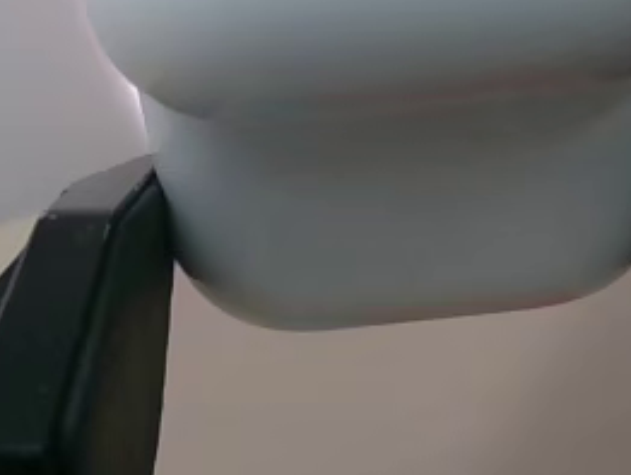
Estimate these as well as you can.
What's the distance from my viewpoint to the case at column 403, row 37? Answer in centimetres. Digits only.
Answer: 6.9
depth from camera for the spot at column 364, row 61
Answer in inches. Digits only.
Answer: 2.8
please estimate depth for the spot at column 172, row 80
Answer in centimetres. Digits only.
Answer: 7.2
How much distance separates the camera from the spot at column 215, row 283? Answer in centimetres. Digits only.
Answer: 9.5
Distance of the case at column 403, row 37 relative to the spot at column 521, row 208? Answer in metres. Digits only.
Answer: 0.025
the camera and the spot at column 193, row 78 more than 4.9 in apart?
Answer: No
